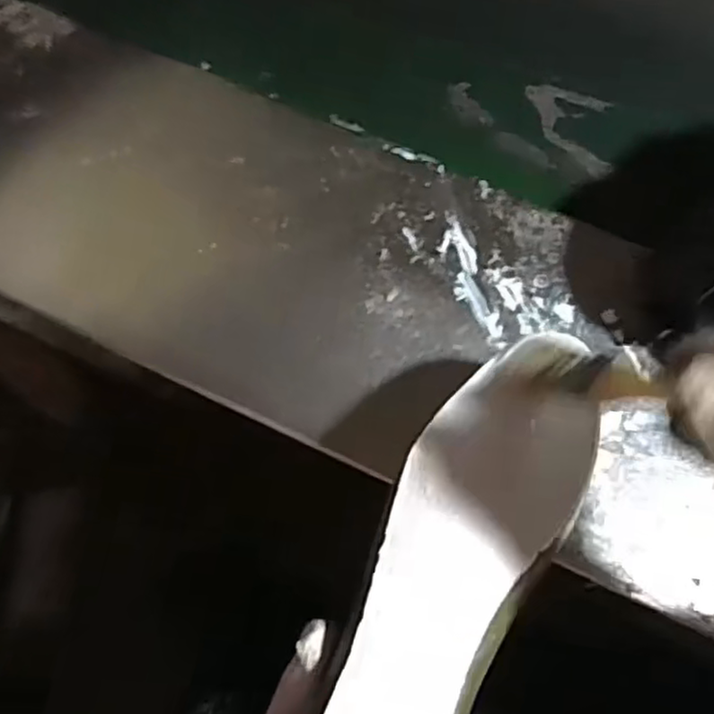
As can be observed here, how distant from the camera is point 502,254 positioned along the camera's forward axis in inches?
17.86

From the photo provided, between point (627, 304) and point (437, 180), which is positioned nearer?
point (627, 304)

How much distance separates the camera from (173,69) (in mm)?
533

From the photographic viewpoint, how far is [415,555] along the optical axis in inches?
12.33

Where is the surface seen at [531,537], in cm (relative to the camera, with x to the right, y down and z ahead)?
(8.0, 8.2, 31.4)

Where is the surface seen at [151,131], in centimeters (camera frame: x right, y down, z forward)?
(-14.2, -15.9, 50.4)

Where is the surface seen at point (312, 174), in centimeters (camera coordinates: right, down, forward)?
(-2.9, -12.5, 48.3)

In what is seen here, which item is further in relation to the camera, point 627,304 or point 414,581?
point 627,304

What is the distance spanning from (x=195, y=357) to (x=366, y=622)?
181 millimetres

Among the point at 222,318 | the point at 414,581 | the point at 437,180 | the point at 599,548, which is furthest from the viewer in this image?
the point at 437,180

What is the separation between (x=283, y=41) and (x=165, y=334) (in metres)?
0.490

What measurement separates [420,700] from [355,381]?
6.91 inches

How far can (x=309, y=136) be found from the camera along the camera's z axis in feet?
1.635

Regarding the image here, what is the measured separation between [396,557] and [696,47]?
0.628 m

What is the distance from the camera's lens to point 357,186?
1.571ft

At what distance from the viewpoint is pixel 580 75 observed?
74.7cm

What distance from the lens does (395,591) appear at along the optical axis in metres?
0.310

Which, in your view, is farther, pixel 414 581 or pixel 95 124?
pixel 95 124

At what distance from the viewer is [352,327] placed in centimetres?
43.1

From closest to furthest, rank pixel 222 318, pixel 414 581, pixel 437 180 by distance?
pixel 414 581, pixel 222 318, pixel 437 180

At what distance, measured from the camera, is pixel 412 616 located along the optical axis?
0.308 m

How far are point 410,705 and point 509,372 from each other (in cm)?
15.1

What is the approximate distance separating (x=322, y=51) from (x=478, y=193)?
405 millimetres
